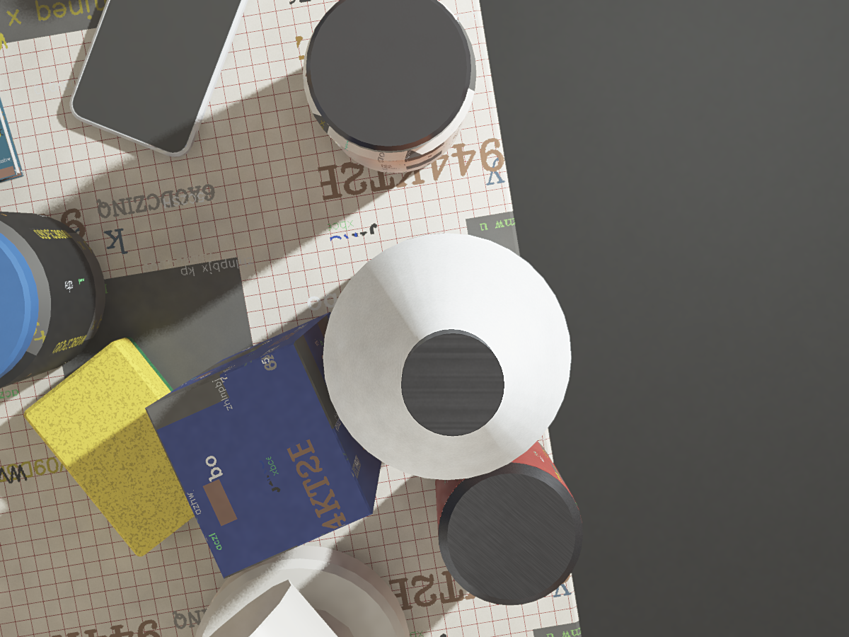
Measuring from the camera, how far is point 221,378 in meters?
0.472

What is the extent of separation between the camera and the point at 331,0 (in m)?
0.646

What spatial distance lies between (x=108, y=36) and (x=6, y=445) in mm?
230

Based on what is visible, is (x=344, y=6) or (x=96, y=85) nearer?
(x=344, y=6)

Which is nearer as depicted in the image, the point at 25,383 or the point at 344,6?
the point at 344,6

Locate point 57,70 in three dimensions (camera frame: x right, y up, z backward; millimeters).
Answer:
(-198, 134, -648)

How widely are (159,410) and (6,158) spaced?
238 millimetres

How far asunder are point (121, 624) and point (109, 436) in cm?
11.5

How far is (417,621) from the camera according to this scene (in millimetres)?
669

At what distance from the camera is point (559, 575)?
0.544m

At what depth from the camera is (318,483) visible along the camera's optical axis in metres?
0.475

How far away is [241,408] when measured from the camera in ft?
1.550

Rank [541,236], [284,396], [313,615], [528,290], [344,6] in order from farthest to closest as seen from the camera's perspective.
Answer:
[541,236] → [313,615] → [344,6] → [284,396] → [528,290]

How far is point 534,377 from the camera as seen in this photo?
397 millimetres

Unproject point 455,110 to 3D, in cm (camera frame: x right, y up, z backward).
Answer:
(1.4, 9.0, -52.0)

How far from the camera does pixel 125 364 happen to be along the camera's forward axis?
62.8 centimetres

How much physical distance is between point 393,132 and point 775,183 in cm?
108.0
